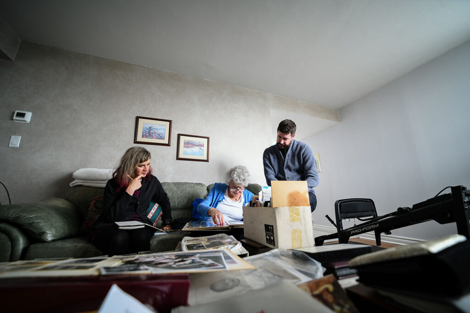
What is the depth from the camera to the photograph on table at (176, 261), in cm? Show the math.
Opposite edges: (124, 263), (224, 258)
Actual span parallel to the image plane ~ 20.8 cm
Span in the image = sqrt((224 - 124)**2 + (263 - 258)**2) = 100 px
Focal length ~ 180 px
Depth = focal length * actual span / span in the image = 180 * 20.8 / 100 = 37.4 cm
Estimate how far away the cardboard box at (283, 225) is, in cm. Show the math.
Opposite edges: (243, 227), (312, 227)
Actual span parallel to the image plane ~ 25.8 cm
Span in the image = 312 - 243 = 69 px
Depth = focal length * actual span / span in the image = 180 * 25.8 / 69 = 67.3 cm
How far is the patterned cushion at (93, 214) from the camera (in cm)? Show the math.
Opposite edges: (100, 194), (85, 233)
Actual span parallel to the image plane ~ 33.3 cm
Span in the image = sqrt((100 - 85)**2 + (233 - 194)**2) = 42 px
Depth = focal length * actual span / span in the image = 180 * 33.3 / 42 = 142.7 cm
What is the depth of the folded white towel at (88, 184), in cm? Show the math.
Opposite edges: (70, 183), (106, 184)
Actual span parallel to the image plane ~ 33.7 cm
Span in the image = sqrt((106 - 70)**2 + (184 - 183)**2) = 36 px
Depth = focal length * actual span / span in the image = 180 * 33.7 / 36 = 168.5 cm
